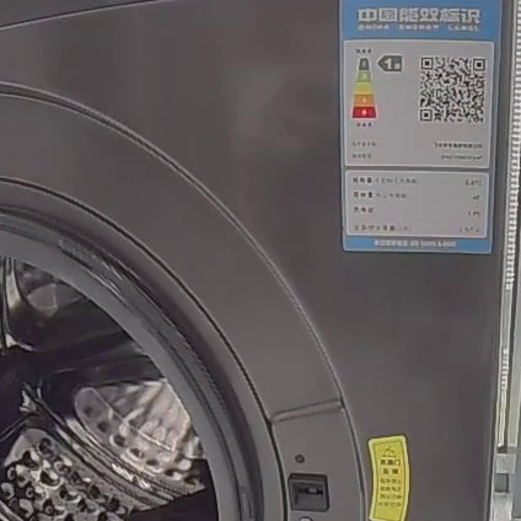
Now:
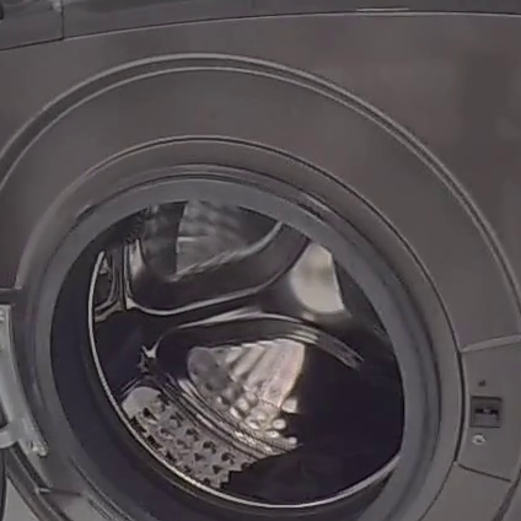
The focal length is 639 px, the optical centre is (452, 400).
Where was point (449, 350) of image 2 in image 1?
[257, 419]
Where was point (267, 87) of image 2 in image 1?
[16, 113]
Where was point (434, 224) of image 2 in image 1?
[216, 267]
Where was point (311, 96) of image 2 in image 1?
[61, 119]
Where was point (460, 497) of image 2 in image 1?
out of view
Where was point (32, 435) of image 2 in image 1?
out of view
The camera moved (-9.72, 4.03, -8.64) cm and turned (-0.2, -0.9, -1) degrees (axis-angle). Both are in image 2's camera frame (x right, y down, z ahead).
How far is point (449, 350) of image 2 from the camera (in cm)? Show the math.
In image 1: (257, 419)
Lens distortion: small
Corrected for the turn = (257, 419) rotated by (0.2, 0.9, 1) degrees = (268, 413)
Disparity in x = 268 - 449 = -181 px
Pixels from centre = 268 - 452 = -184 px
Depth = (focal length * move right - pixels from centre * move ahead) / disparity = (639 * (-9.72) - (-184) * (-8.64)) / (-181) = (-6211.08 - 1589.76) / (-181) = -7800.84 / (-181) = 43.1 cm
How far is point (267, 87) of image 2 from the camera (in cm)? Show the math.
In image 1: (16, 113)
Lens distortion: too large to triangulate
Depth ~ 34.9 cm
